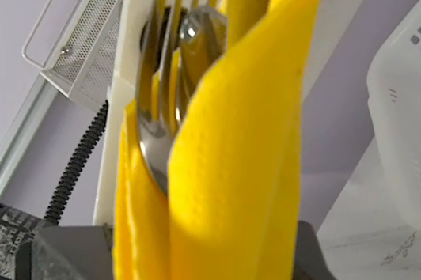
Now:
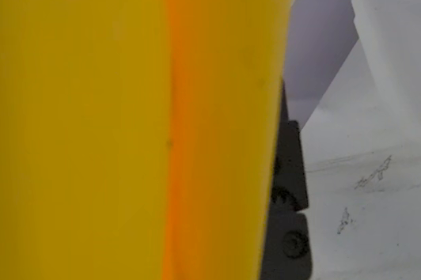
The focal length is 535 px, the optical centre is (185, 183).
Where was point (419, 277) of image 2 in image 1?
out of view
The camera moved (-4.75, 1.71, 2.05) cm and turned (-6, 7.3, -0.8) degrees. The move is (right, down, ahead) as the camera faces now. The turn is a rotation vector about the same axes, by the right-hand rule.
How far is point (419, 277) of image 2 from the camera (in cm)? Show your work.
Match in image 1: out of view, so can't triangulate
Depth by eye ≈ 43.8 cm
